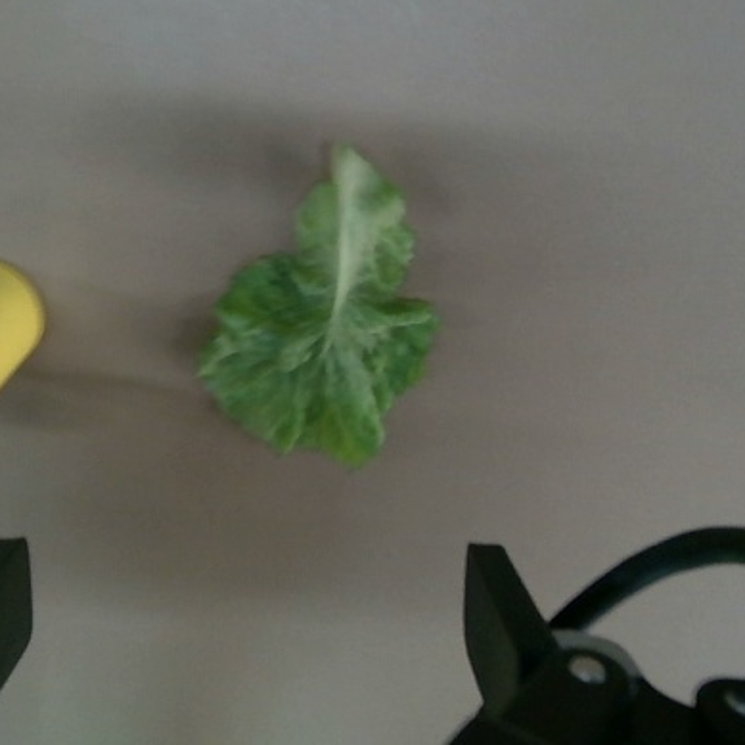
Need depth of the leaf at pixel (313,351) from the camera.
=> I'd estimate 38.4 centimeters.
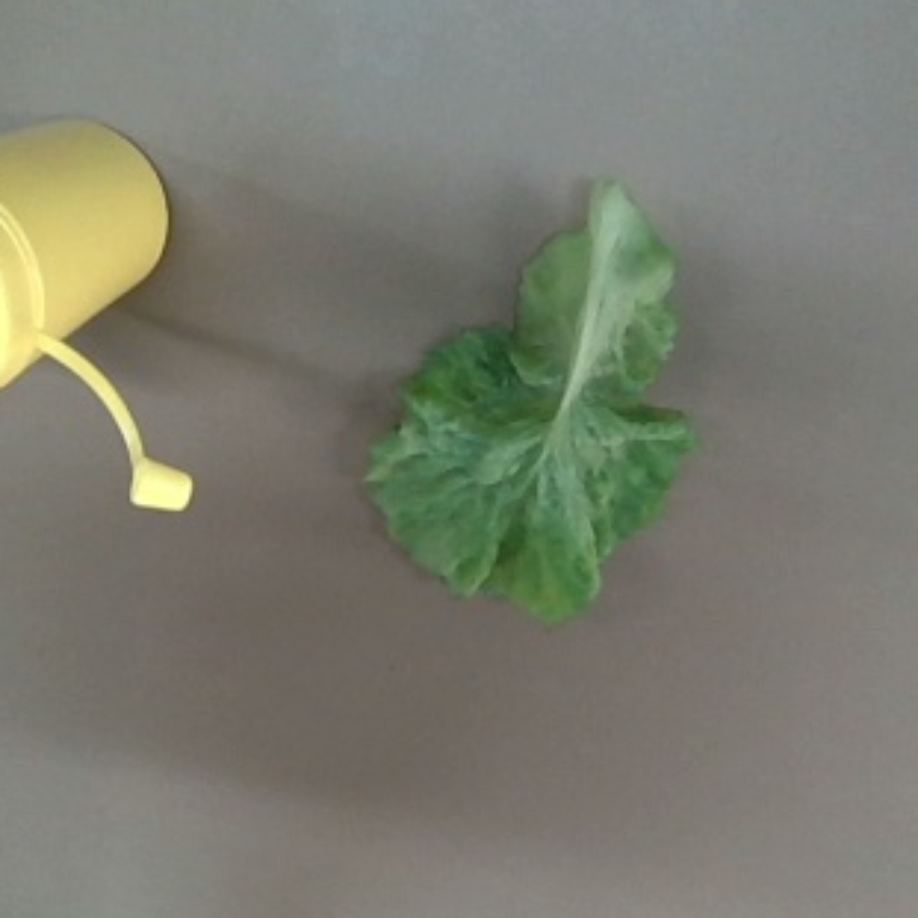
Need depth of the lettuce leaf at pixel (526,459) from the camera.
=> I'd estimate 44.6 centimeters.
